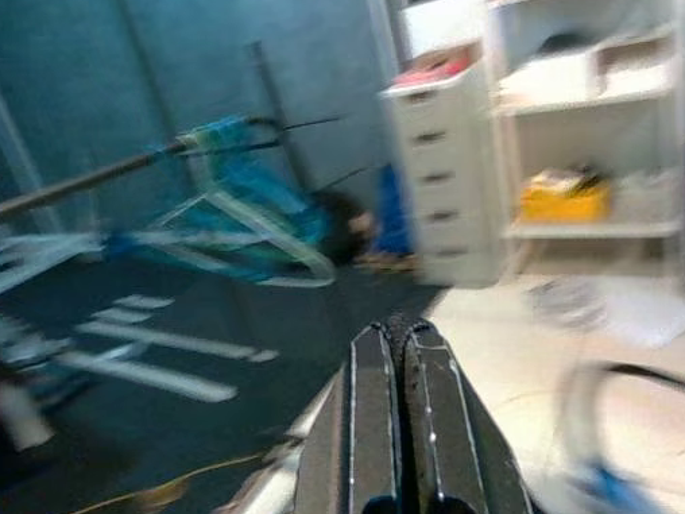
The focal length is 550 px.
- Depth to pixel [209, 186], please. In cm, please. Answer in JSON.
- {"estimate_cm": 89.0}
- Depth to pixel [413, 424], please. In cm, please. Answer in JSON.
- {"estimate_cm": 8.1}
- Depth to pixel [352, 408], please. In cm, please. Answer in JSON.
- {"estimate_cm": 8.2}
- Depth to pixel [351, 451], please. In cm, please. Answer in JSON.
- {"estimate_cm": 7.5}
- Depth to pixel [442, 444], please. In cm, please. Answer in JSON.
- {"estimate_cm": 7.4}
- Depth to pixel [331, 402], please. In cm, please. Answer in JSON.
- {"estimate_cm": 8.5}
